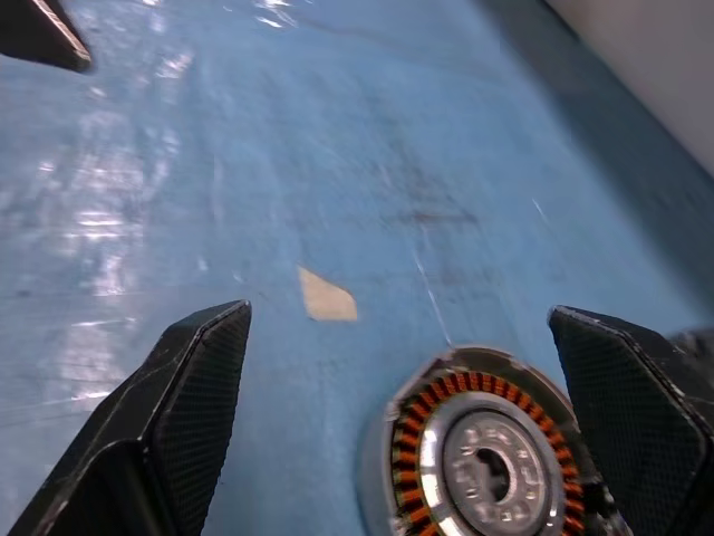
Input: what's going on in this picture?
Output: a gripper with two dark, ridged fingers is over a scuffed blue surface, with a round motor-like part with orange windings near the right finger and a small beige scrap in the middle.
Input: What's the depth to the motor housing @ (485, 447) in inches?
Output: The estimated depth of the motor housing @ (485, 447) from the camera is 5.9 inches.
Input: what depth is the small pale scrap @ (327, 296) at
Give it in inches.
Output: The small pale scrap @ (327, 296) sits 8.1 inches from the camera.
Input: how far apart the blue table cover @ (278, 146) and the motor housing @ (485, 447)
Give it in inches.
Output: The distance of the blue table cover @ (278, 146) from the motor housing @ (485, 447) is about 7.3 inches.
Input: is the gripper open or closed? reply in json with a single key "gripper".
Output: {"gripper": "open"}
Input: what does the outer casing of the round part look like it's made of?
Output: grey metal
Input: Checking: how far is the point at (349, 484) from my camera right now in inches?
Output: The point at (349, 484) appears at a camera distance of 6.4 inches.
